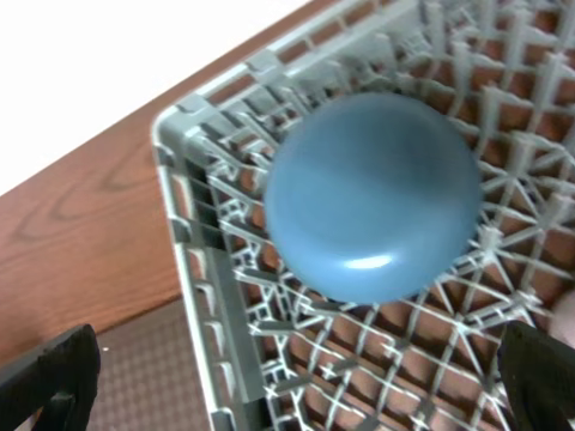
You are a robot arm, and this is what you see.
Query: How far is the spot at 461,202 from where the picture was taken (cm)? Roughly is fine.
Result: Around 29 centimeters.
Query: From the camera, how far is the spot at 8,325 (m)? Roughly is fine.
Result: Around 0.62 meters.
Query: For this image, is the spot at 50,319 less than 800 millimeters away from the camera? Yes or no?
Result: Yes.
